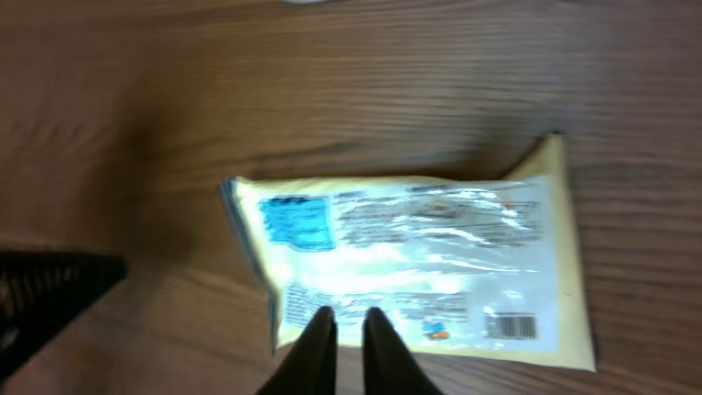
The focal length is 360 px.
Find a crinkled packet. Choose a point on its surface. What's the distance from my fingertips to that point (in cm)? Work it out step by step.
Where the fingertips would meet: at (346, 326), depth ≈ 9.5 cm
Crinkled packet: at (446, 251), depth ≈ 19.2 cm
Forward = object depth − fingertip depth = 19.2 − 9.5 = 9.7 cm
Right of the fingertips ≈ 5.4 cm
Down from the fingertips ≈ -0.5 cm
Straight-line distance = √(forward² + right² + down²) = √(9.7² + 5.4² + (-0.5)²) = 11.1 cm
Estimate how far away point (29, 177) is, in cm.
36.8
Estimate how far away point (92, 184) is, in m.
0.336
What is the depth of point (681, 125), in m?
0.178
